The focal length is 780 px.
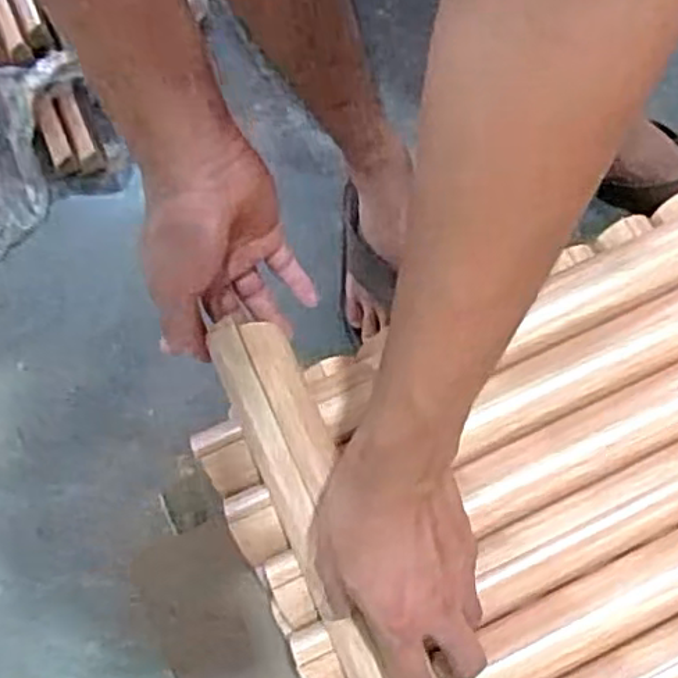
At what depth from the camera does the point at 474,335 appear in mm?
312

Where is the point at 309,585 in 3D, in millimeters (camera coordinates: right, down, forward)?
(-16, 156, 486)

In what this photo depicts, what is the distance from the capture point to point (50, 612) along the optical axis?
0.777m

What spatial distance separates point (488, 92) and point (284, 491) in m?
0.309

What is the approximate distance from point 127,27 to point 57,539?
547 millimetres

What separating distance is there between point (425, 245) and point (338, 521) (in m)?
0.147

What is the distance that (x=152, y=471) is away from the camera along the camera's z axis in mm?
820

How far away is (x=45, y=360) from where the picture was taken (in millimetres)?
911

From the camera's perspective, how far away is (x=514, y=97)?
25.6cm

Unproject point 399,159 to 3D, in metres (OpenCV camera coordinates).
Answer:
(0.068, -0.162, 0.796)

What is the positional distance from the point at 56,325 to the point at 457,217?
717 millimetres

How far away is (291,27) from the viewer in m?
0.646

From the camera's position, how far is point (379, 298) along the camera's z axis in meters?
0.821

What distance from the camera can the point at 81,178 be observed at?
1003mm

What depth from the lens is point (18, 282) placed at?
963 millimetres

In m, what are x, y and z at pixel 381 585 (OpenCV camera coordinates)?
(0.022, 0.124, 0.380)
